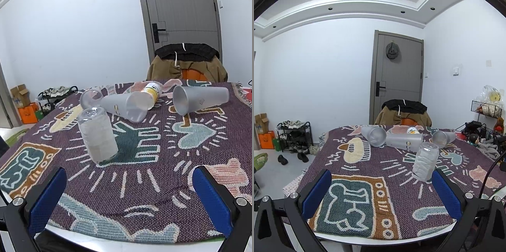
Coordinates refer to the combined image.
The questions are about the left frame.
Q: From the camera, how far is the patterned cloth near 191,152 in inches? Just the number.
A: 11.9
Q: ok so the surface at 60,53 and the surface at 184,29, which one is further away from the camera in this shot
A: surface at 60,53
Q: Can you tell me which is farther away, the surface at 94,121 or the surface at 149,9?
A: surface at 149,9
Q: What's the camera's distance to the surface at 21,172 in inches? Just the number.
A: 12.9
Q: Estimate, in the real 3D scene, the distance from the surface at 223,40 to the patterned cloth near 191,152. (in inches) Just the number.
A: 68.0
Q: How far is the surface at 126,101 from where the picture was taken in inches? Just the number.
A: 16.0
